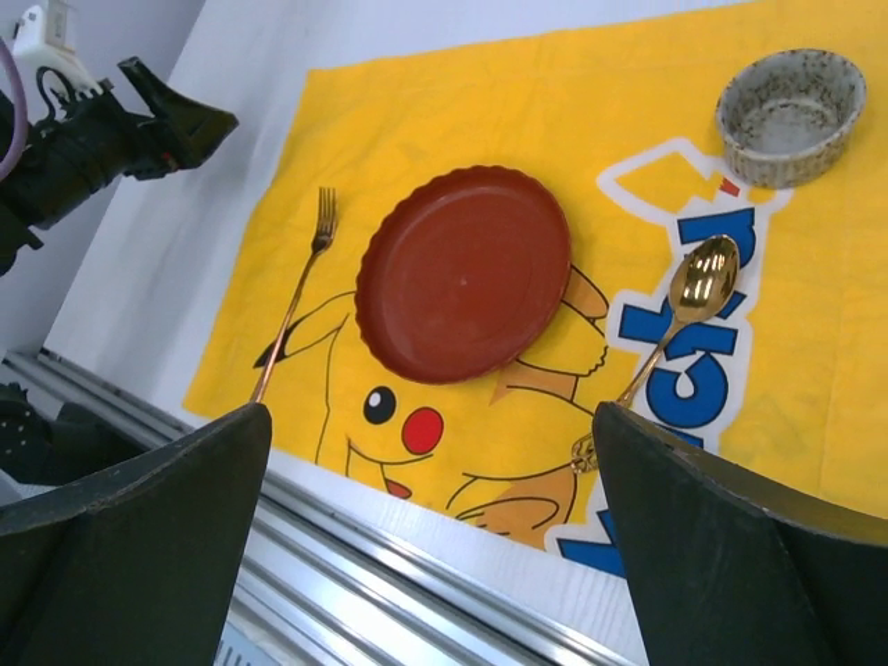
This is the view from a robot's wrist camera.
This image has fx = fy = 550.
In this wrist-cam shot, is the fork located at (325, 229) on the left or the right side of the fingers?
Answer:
From what I can see, left.
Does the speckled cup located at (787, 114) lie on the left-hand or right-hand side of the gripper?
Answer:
It's right for the speckled cup located at (787, 114).
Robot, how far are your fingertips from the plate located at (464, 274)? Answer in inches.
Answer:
10.8 in from the fingertips.
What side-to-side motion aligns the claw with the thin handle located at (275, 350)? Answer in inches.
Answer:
Best guess: 5.8 in left.
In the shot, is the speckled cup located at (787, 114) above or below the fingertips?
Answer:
In the shot, the speckled cup located at (787, 114) is above the fingertips.
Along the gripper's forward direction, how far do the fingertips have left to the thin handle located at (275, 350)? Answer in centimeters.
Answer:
Around 22.5 cm to go.
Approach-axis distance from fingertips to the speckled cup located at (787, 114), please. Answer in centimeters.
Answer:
23.9 cm from the fingertips.
